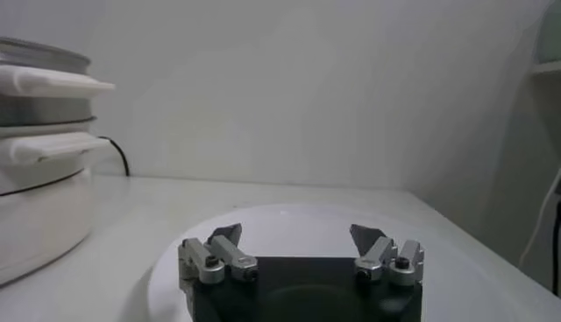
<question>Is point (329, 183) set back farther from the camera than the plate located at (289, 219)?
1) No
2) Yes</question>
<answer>2</answer>
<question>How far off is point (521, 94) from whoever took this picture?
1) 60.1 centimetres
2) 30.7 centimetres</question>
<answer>1</answer>
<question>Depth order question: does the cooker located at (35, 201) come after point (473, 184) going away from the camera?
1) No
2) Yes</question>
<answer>1</answer>
